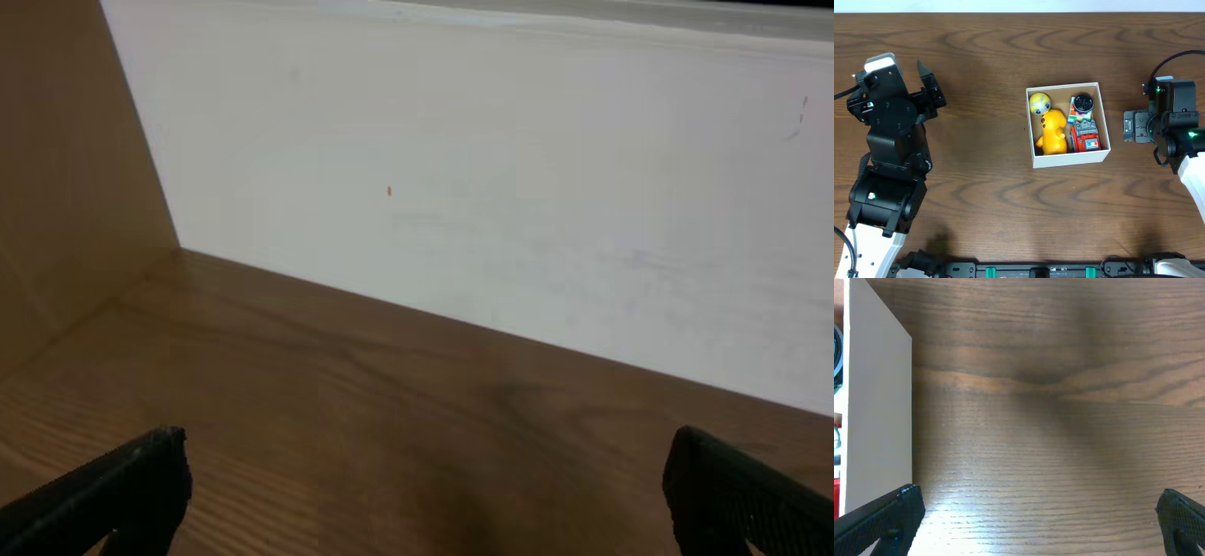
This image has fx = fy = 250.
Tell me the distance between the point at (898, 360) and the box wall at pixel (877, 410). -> 0.059 m
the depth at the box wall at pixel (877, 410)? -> 0.165 m
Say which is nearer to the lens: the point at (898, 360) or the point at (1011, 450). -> The point at (898, 360)
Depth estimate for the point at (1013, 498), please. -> 0.235 m
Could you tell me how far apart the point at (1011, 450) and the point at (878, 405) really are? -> 0.117 m
